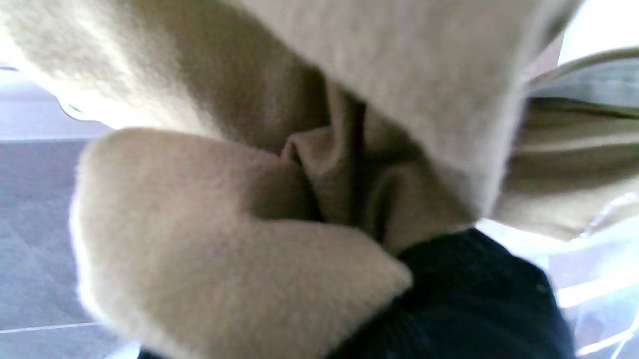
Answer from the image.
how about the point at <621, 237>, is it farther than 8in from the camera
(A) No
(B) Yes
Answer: B
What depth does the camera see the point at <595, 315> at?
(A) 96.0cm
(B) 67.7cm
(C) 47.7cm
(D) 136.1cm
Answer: C
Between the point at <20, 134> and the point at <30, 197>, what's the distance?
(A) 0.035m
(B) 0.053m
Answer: B
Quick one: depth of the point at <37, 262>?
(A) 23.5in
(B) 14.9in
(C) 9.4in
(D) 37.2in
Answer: C
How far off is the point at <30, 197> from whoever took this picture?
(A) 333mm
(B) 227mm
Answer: B
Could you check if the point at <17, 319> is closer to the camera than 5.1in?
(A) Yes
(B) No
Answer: B
